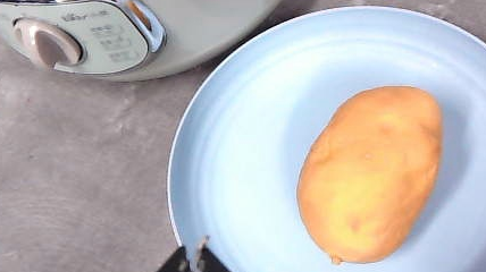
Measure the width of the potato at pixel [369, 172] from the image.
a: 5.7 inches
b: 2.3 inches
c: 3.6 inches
b
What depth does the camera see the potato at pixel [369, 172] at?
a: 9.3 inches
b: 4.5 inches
a
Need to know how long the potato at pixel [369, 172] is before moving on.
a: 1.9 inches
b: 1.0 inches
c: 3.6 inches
c
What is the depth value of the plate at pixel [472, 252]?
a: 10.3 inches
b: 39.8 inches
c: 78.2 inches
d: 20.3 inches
a
